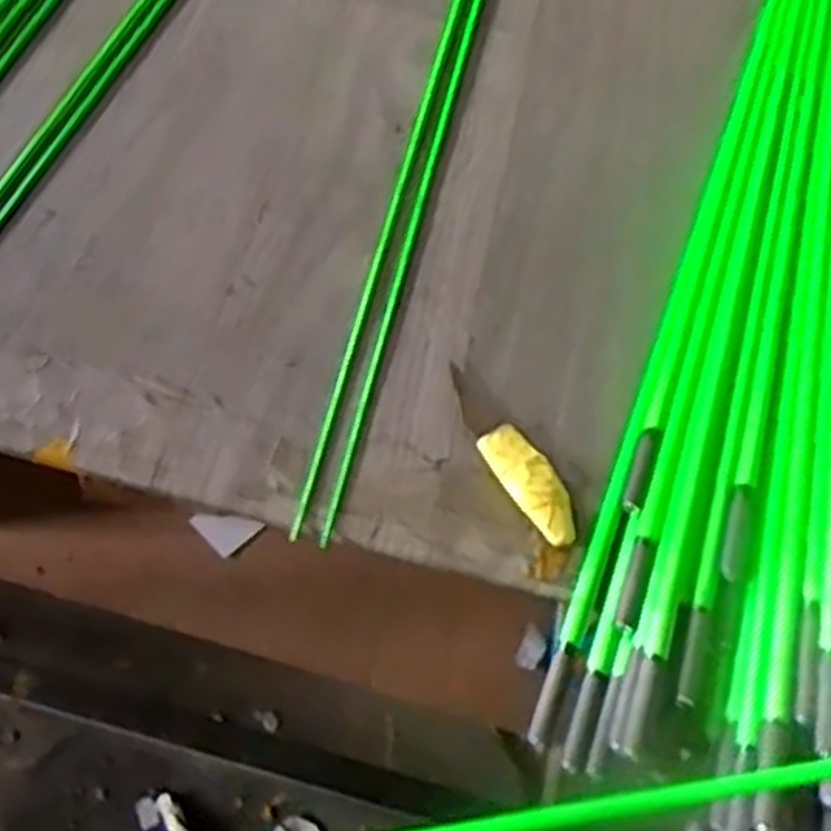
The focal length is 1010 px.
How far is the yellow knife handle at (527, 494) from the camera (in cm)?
44.9
